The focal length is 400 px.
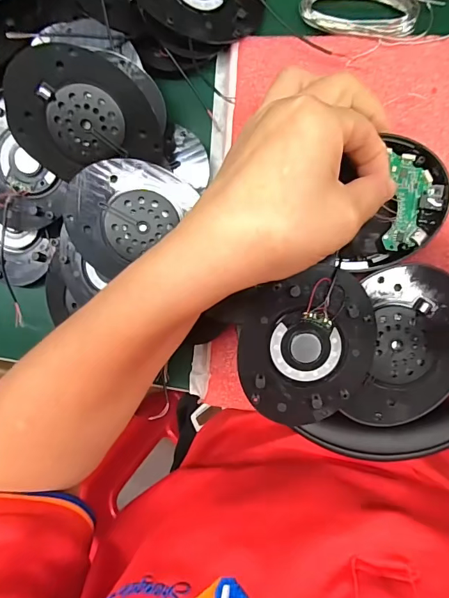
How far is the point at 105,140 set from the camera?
23.4 centimetres

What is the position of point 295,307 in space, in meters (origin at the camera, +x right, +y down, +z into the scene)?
(0.038, 0.004, 0.208)

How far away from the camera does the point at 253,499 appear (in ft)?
0.763

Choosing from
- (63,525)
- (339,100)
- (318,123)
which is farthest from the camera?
(63,525)

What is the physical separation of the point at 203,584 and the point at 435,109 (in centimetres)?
28.3

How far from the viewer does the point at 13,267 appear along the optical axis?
0.279m

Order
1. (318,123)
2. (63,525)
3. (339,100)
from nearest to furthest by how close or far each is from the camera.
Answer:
(318,123) → (339,100) → (63,525)

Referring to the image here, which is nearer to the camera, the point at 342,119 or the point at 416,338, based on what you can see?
the point at 342,119

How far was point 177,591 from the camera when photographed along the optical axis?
182 millimetres

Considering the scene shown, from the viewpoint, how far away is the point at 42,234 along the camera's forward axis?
0.897 feet

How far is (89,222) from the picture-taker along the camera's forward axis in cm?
22.8

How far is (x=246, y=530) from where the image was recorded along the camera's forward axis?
0.686 feet

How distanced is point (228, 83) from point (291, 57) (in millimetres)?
42

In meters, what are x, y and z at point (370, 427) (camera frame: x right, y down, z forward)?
(0.079, 0.069, 0.213)

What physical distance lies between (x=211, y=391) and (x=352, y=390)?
0.088 meters

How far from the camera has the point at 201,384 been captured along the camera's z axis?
26.0 cm

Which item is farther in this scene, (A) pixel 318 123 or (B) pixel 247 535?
(B) pixel 247 535

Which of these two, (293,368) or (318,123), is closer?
(318,123)

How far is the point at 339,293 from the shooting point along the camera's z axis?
0.675ft

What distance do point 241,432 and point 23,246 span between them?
0.242m

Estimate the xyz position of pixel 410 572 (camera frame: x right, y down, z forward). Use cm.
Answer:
(9.4, 13.8, 19.7)

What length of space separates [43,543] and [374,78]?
0.315 m

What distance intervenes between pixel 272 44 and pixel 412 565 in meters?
0.306
